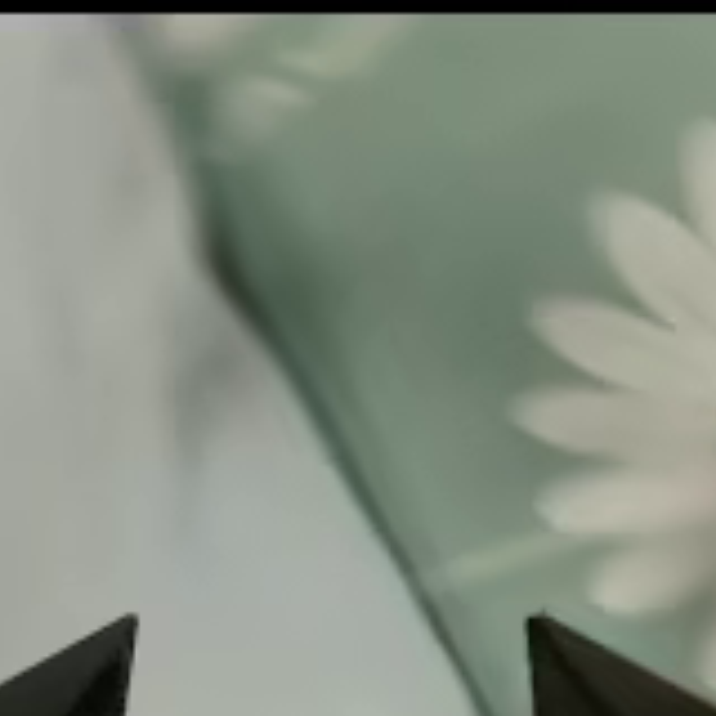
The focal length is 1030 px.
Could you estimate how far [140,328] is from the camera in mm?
268

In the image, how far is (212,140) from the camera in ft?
0.788

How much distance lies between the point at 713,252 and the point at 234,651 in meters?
0.174

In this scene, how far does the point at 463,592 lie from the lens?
24.4 cm

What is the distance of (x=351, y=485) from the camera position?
0.251 meters

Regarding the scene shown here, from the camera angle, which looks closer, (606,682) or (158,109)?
(606,682)

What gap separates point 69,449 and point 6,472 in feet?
0.104

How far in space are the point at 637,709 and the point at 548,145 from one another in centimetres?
10.7

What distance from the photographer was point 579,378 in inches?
8.33

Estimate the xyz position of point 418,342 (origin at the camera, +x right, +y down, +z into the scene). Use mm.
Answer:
(13, -3, 227)

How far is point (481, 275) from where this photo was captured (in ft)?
0.710

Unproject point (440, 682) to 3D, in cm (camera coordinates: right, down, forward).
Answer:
(2.1, 8.3, 25.6)

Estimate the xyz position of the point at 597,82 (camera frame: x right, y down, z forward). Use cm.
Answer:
(4.4, -5.0, 19.5)

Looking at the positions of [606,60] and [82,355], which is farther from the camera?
[82,355]

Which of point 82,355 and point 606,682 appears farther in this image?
point 82,355

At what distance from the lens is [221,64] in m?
0.233

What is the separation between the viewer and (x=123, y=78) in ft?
0.811

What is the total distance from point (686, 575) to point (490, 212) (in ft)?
0.282

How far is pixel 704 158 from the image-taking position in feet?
0.621

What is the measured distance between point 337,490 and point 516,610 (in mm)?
52

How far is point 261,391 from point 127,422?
0.049 m
